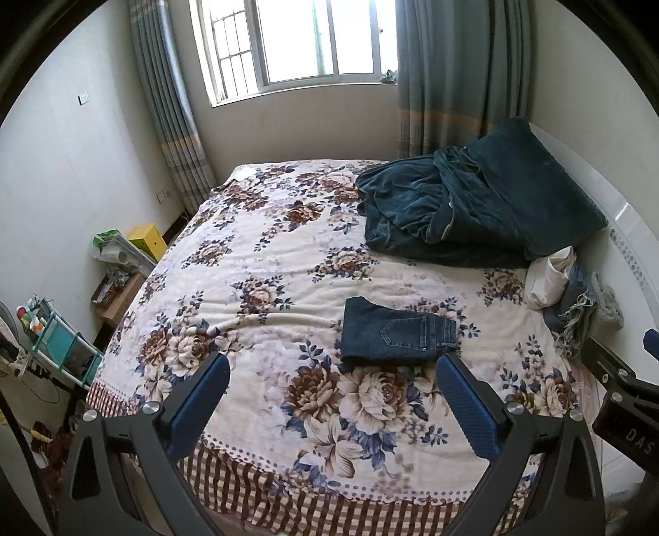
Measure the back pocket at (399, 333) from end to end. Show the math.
Real span ≈ 13.0 cm
Endpoints: (380, 333), (426, 333)
Span in the image = 426 − 380 = 46 px
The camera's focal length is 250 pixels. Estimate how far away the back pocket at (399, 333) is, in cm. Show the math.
Distance = focal length × real span / span in the image = 250 × 13.0 / 46 = 70.7 cm
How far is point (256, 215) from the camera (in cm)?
117.3
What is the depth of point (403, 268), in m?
0.874
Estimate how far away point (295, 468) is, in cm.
47.3
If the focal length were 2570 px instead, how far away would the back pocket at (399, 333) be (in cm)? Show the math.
Distance = focal length × real span / span in the image = 2570 × 13.0 / 46 = 726.3 cm
